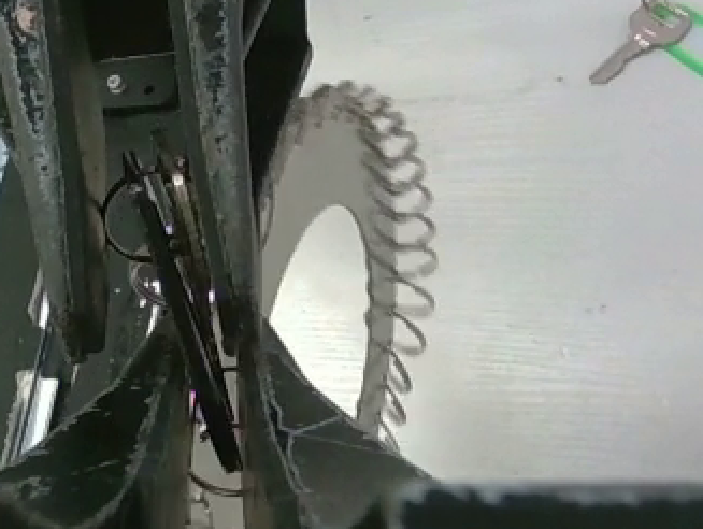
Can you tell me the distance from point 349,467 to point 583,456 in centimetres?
28.6

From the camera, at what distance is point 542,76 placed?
0.421 meters

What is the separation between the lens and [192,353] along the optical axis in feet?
0.385

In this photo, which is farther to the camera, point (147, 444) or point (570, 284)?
point (570, 284)

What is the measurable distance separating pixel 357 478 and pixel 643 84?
0.368m

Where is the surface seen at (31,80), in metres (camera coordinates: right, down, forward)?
(-0.041, -0.023, 0.101)

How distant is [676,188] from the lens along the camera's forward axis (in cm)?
38.5

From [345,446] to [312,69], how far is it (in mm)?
382

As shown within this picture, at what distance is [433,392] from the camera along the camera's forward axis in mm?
371

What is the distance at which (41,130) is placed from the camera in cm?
10.1

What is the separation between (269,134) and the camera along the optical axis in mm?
145

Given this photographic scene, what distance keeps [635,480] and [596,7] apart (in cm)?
22.7

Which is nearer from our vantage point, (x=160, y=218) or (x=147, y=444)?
(x=147, y=444)

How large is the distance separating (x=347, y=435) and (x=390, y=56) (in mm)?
373

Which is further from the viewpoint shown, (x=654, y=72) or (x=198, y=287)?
(x=654, y=72)

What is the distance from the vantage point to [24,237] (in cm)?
44.2

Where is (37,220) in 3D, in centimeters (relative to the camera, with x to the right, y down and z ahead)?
(-4.0, -0.6, 10.2)

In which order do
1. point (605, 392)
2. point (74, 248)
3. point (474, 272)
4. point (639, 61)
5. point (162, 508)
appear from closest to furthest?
point (162, 508) < point (74, 248) < point (605, 392) < point (474, 272) < point (639, 61)

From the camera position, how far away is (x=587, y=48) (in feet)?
1.384

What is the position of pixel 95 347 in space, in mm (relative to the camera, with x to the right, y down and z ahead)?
(-33, 11, 105)

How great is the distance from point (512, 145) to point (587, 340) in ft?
0.328

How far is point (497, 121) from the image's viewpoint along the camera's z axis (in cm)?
41.6

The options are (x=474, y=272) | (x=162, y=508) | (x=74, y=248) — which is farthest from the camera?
(x=474, y=272)
